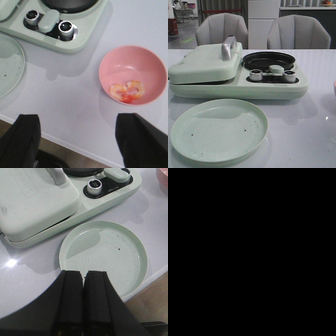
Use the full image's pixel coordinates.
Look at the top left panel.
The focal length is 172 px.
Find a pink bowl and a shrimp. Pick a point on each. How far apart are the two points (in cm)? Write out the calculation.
Pink bowl: pixel (138, 63), depth: about 39.1 cm
Shrimp: pixel (127, 91), depth: about 38.1 cm
Offset in the image plane: about 7.0 cm
Depth offset = 39.1 - 38.1 = 1.0 cm
Distance = sqrt(offset in the image plane^2 + depth offset^2) = sqrt(7.0^2 + 1.0^2) = 7.1 cm
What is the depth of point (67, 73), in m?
0.417
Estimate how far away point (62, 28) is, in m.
0.370
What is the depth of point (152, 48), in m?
0.432
